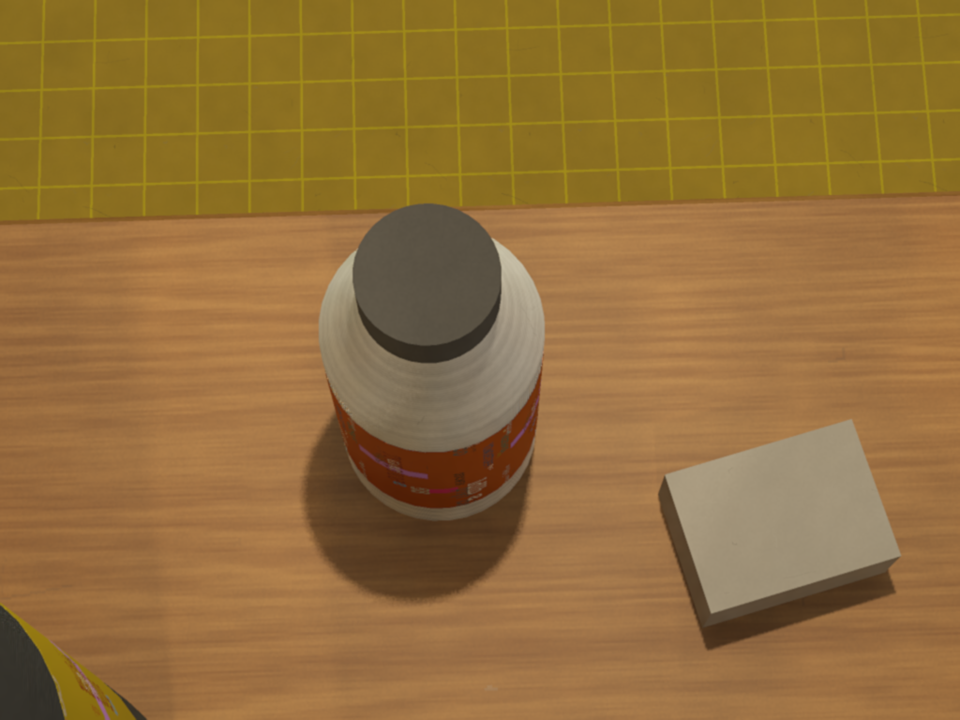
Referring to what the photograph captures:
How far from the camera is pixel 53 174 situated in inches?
55.30

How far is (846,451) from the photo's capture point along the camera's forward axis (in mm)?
523

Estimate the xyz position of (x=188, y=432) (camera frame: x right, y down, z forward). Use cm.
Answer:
(-7.5, 1.9, 54.7)

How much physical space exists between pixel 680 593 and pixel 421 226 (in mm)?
148

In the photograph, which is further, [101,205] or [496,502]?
[101,205]

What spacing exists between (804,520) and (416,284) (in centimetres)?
13.9

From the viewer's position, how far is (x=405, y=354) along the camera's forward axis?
1.422ft

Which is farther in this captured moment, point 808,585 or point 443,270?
point 808,585

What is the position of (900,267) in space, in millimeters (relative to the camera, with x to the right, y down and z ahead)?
(110, -24, 559)

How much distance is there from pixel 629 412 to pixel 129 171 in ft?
2.980

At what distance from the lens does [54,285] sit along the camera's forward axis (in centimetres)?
55.8

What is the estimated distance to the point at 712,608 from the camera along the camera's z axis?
512 mm

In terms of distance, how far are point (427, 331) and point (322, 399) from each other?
0.423ft

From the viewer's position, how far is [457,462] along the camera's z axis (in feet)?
1.581

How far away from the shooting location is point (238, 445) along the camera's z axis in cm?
54.6

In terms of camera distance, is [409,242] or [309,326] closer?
[409,242]

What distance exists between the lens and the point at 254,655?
0.531 m
